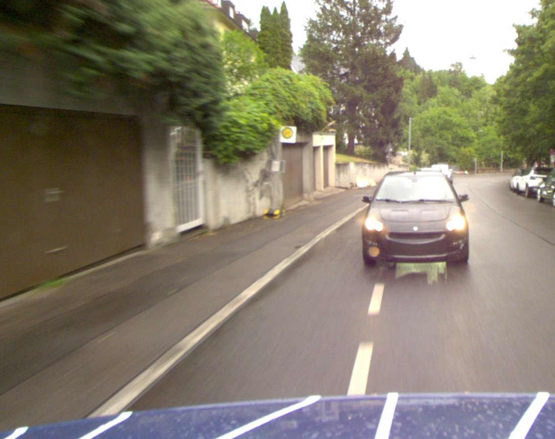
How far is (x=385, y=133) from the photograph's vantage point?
38886mm

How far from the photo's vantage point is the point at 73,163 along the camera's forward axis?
6639 mm

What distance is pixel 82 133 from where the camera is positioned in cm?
672

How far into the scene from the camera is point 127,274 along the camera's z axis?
7366mm

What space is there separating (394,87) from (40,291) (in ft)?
121

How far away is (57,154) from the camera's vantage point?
6377 mm

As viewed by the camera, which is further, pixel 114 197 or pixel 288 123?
pixel 288 123

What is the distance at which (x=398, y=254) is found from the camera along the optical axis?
21.6ft

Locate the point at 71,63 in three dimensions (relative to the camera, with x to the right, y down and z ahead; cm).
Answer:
(-200, -162, 509)

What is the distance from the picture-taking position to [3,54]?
4.31m

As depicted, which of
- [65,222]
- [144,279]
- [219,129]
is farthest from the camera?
[219,129]

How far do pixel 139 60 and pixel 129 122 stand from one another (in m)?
1.83

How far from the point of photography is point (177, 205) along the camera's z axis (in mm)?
9329

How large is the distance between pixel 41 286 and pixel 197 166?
420 centimetres

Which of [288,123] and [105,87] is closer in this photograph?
[105,87]

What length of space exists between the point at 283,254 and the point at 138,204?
2612 mm

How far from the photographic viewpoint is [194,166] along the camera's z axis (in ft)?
32.4

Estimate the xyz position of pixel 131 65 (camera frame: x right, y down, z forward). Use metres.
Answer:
(-1.56, -1.76, 5.47)

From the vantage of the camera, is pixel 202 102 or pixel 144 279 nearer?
pixel 144 279

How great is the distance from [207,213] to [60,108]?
4.96m

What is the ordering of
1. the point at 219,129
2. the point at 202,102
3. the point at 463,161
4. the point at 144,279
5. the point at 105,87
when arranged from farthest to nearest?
the point at 463,161 > the point at 219,129 > the point at 202,102 > the point at 144,279 > the point at 105,87

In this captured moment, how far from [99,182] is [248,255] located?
2.77 metres

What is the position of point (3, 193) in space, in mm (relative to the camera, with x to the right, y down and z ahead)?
(-2808, -334, 5728)
